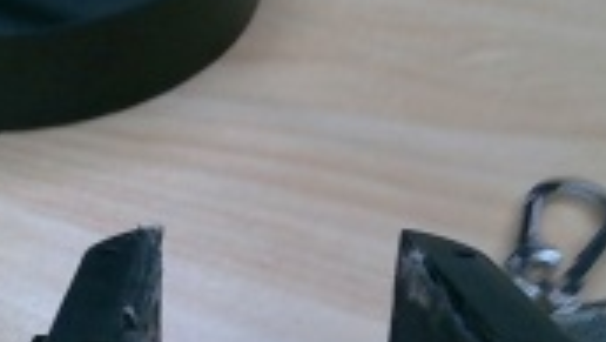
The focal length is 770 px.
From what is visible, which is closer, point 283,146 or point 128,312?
point 128,312

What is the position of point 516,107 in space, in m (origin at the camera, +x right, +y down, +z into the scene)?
(0.057, -0.016, 0.218)

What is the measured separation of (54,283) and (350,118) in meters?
0.090

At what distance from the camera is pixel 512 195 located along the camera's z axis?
193 mm

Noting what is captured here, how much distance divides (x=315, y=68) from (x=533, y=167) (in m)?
0.066

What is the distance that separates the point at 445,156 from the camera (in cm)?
20.2

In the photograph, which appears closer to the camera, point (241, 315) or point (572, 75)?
point (241, 315)

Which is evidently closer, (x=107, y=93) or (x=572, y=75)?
(x=107, y=93)

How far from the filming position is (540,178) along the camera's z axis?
0.199m

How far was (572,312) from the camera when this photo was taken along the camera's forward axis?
14.7 centimetres

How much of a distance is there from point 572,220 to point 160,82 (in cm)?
11.0

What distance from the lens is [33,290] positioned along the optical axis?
16.3 cm

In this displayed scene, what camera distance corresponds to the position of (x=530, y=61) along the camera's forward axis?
0.765 ft

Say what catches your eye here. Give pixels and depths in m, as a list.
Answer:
- snap hook (569, 230): 0.186 m

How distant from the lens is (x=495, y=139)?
20.8 cm

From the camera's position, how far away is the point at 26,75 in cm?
18.7

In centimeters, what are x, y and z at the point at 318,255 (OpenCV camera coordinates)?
(0.3, 2.0, 17.6)

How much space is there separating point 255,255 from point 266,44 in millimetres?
81
